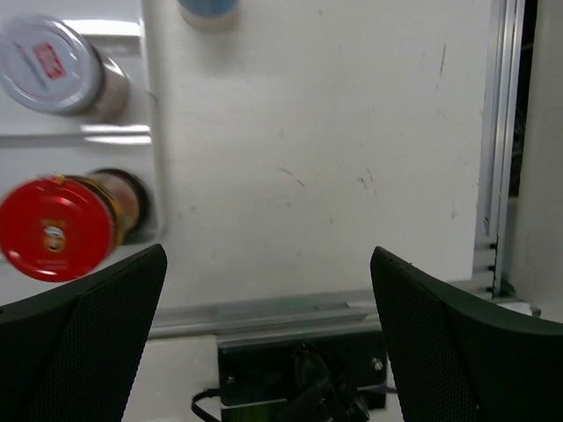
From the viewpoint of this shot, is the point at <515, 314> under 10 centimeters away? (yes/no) yes
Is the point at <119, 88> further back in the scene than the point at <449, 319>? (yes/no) yes
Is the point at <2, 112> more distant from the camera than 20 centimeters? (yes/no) yes
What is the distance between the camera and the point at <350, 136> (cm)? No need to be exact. 37 centimeters
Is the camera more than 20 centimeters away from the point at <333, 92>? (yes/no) yes
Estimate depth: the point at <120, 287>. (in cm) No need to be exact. 11 centimeters
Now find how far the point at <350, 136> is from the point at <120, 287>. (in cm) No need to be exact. 31 centimeters
